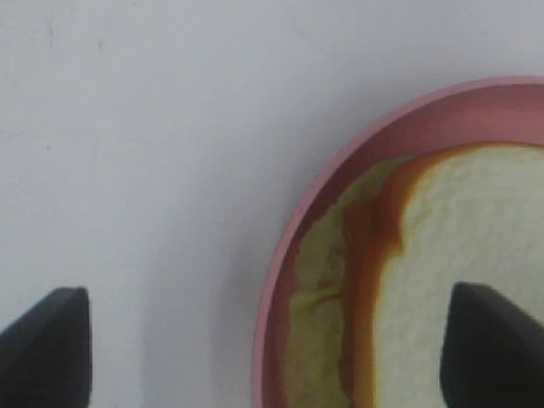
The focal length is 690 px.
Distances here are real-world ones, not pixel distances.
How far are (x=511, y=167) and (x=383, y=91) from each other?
7.2 centimetres

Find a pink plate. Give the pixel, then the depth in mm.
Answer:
(490, 99), 257 mm

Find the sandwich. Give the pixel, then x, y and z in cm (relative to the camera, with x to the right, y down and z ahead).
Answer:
(515,266), at (7.7, 2.0, 22.0)

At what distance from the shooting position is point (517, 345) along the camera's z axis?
0.096 meters

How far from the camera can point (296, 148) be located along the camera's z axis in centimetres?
27.0

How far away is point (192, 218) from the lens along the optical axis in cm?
25.9

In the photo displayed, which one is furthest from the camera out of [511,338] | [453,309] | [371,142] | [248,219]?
[248,219]

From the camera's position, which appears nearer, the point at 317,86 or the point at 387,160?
the point at 387,160

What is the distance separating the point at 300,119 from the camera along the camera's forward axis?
27.1 cm

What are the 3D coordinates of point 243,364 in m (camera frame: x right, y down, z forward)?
(-0.011, 0.058, 0.256)

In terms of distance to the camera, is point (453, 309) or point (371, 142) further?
point (371, 142)

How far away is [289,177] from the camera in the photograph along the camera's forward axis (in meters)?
0.268

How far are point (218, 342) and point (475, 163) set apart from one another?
111mm

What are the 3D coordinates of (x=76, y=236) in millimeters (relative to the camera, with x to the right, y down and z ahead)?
(-71, 12, 251)

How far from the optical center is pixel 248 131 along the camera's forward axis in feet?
0.876

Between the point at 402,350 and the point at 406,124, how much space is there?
0.081m

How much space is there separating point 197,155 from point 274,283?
6.4cm

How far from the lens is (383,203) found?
226 mm

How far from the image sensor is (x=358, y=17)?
0.923ft
